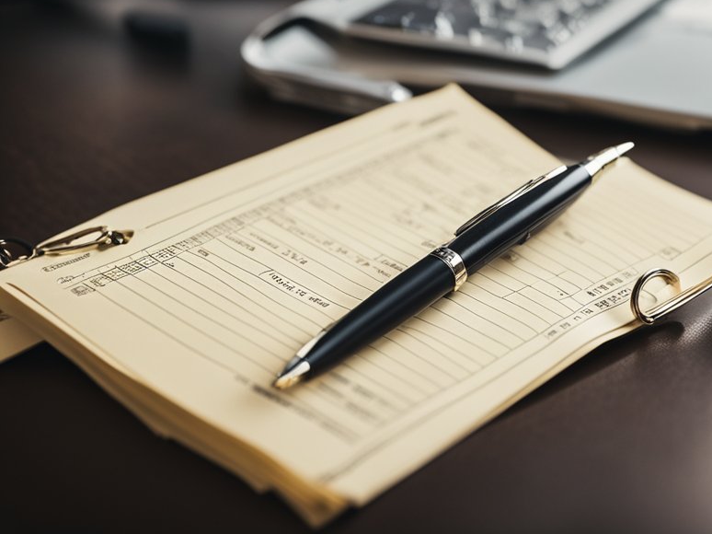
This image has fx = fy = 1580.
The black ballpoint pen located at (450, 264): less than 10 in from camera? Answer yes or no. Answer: No
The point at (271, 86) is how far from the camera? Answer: Looks like 57.1 cm.
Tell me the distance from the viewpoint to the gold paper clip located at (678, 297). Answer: Close to 41.9 cm.
